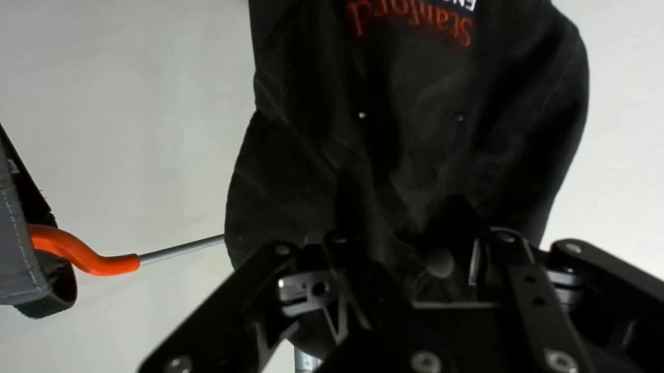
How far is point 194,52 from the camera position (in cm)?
66.5

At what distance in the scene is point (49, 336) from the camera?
2.343ft

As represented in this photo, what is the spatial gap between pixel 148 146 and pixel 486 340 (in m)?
0.71

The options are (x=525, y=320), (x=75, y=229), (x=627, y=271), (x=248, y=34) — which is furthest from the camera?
(x=75, y=229)

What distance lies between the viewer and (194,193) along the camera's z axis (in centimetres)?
65.7

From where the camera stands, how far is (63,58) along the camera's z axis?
0.73 meters

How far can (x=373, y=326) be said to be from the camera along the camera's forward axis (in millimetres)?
81

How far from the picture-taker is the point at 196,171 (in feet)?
2.16

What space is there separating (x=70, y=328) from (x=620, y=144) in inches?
37.50

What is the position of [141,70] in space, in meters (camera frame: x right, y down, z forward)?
(-0.349, -0.212, 0.688)

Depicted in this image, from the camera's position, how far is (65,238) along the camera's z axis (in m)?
0.26

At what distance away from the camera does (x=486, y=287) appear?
0.446 feet

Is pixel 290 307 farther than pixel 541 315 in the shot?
Yes

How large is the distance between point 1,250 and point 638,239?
0.66 metres

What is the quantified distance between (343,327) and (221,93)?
2.015 ft

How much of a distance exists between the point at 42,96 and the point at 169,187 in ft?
1.10

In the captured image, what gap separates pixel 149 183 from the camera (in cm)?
67.8

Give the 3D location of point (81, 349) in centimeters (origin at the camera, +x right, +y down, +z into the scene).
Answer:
(-46.4, 29.9, 70.0)

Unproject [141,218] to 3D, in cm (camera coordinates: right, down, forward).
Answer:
(-34.3, 5.5, 67.8)

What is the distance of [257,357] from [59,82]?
84.7cm

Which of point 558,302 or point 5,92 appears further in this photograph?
point 5,92

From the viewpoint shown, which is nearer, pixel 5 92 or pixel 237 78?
pixel 237 78

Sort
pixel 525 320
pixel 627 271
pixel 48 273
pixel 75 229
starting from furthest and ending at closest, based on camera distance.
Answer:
pixel 75 229 > pixel 48 273 > pixel 627 271 > pixel 525 320
